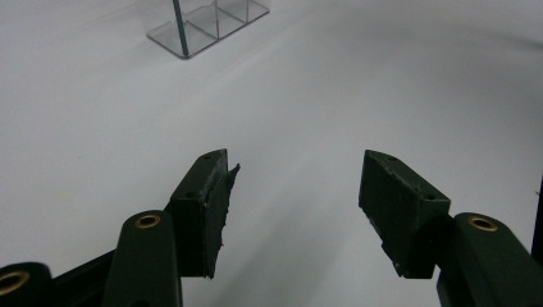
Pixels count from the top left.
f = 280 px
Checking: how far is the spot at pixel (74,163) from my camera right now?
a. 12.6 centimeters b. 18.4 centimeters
b.
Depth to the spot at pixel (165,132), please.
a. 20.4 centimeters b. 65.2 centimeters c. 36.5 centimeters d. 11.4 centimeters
a.
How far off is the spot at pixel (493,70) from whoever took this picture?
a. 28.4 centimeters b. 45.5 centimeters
a.
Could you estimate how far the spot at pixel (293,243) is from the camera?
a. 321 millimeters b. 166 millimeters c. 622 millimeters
b.
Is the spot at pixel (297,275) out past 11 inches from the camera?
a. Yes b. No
b.
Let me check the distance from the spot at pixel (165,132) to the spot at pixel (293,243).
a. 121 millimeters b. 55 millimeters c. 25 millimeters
a.
